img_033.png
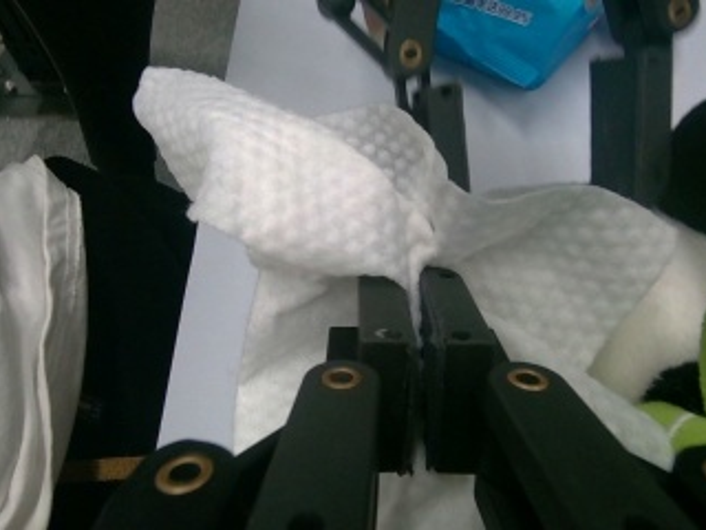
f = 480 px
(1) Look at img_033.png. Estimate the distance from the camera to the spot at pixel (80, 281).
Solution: 10.9 inches.
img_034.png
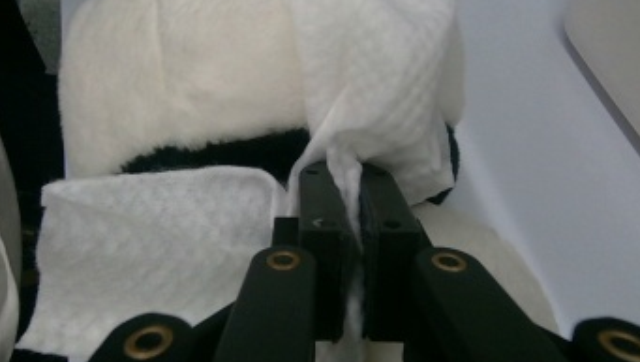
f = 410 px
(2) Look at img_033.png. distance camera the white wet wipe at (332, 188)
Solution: 3.7 inches.
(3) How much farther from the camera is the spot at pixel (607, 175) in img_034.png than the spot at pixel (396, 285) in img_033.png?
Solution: 5.2 inches.
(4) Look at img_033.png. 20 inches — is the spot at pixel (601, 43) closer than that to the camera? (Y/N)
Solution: Y.
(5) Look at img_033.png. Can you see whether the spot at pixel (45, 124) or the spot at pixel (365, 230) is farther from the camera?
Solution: The spot at pixel (45, 124).
